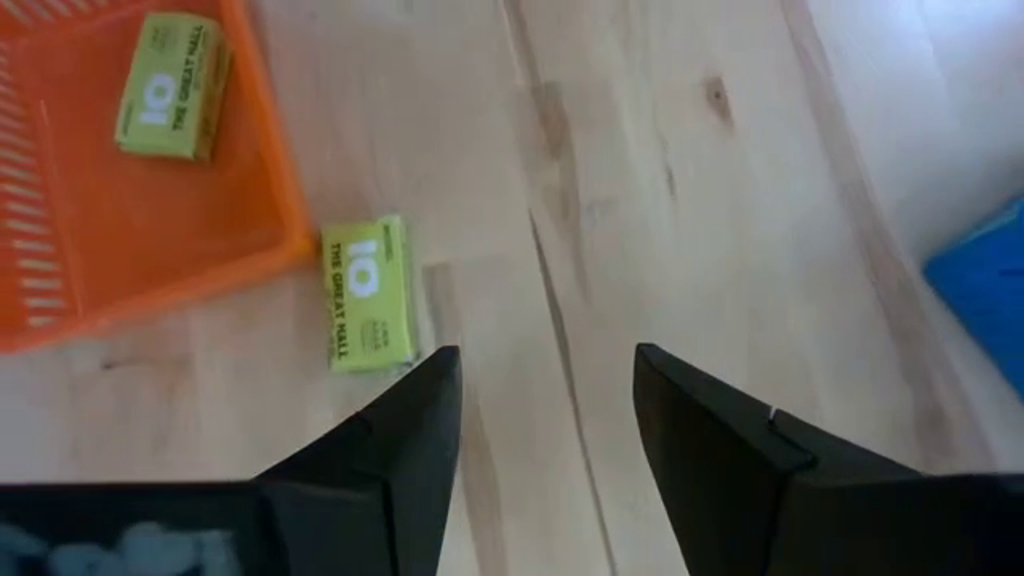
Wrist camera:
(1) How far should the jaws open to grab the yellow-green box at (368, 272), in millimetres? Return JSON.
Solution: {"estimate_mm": 28}
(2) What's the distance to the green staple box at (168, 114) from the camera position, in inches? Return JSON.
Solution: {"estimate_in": 7.4}
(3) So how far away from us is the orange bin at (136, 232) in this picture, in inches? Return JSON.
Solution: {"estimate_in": 7.7}
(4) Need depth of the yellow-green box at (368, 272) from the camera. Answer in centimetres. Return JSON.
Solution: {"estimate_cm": 18.1}
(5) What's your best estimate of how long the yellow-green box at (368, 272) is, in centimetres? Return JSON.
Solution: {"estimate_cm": 5.1}
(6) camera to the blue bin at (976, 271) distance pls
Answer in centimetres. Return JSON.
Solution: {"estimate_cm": 16.8}
